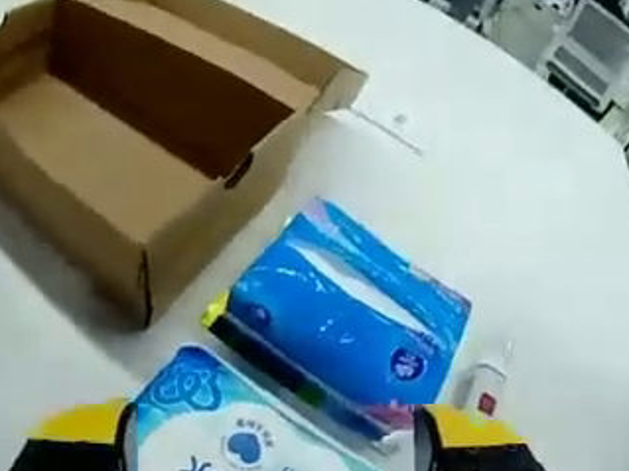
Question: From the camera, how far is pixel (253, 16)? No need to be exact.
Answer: Roughly 407mm.

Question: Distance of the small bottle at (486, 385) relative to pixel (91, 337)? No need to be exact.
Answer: Estimated: 271mm.

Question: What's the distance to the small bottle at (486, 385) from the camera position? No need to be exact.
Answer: 269mm.

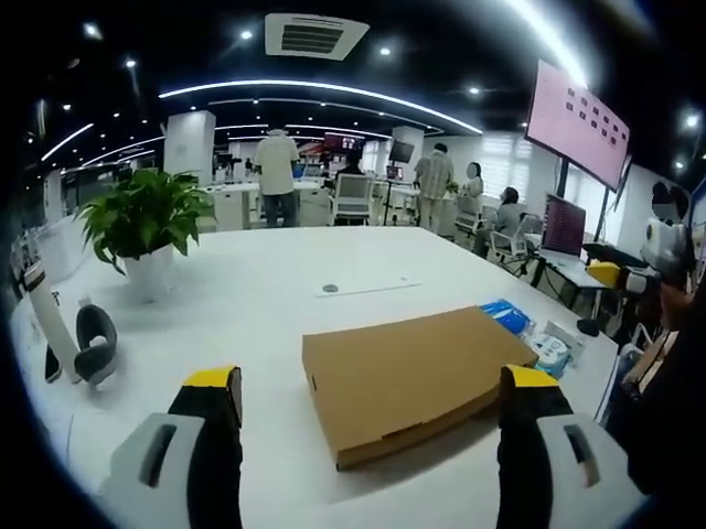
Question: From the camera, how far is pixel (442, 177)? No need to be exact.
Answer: Roughly 3267mm.

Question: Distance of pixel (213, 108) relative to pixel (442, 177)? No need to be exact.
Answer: Estimated: 5374mm.

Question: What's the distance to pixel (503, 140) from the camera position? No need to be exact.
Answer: 4107mm.

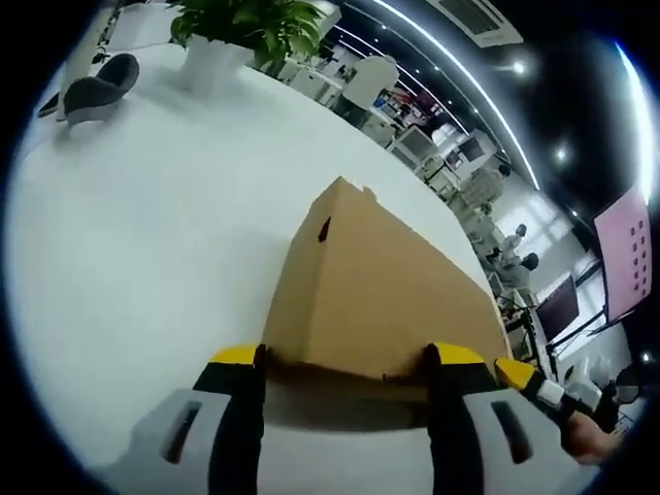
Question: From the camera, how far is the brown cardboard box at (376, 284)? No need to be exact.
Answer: Roughly 122mm.

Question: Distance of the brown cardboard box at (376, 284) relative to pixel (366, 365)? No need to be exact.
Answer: Estimated: 48mm.

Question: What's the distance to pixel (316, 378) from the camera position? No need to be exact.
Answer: 87mm.

